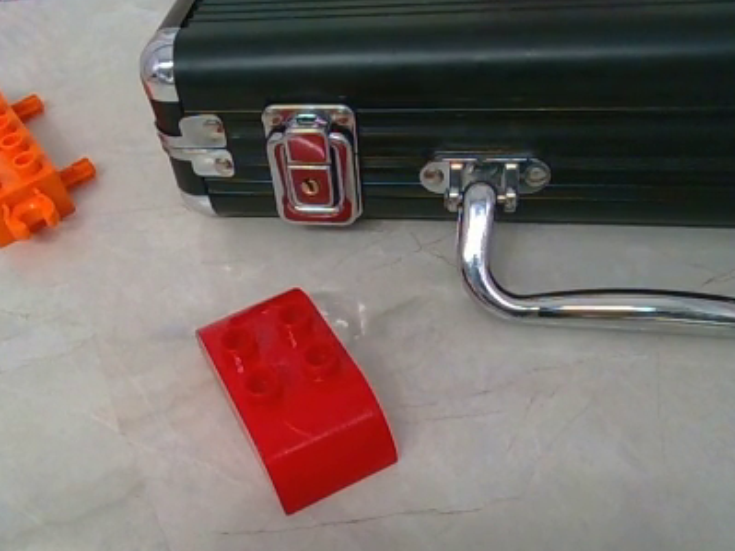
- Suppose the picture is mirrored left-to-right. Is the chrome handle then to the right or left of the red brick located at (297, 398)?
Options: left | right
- left
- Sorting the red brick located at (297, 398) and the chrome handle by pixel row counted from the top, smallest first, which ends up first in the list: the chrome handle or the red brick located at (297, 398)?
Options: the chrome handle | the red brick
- the chrome handle
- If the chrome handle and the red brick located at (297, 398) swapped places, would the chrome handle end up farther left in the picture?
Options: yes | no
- yes
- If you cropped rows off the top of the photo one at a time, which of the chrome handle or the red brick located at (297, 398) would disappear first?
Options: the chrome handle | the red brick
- the chrome handle
